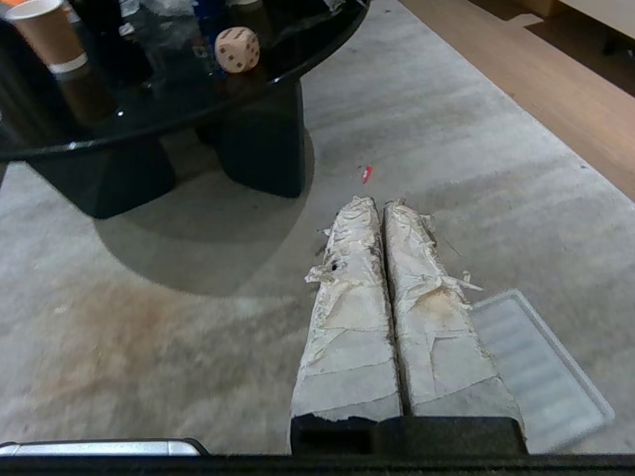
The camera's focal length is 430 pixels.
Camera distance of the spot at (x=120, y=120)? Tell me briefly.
In camera coordinates, the spot at (x=120, y=120) has a depth of 60.5cm.
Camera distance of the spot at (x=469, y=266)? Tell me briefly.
In camera coordinates, the spot at (x=469, y=266) has a depth of 87.3cm.
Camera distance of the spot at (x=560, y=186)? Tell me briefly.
In camera coordinates, the spot at (x=560, y=186) has a depth of 98.5cm.
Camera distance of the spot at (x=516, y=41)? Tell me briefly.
In camera coordinates, the spot at (x=516, y=41) has a depth of 146.9cm.
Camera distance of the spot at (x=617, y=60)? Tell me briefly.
In camera coordinates, the spot at (x=617, y=60) has a depth of 130.8cm.
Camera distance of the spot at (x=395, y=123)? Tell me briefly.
In camera coordinates, the spot at (x=395, y=123) has a depth of 123.0cm.
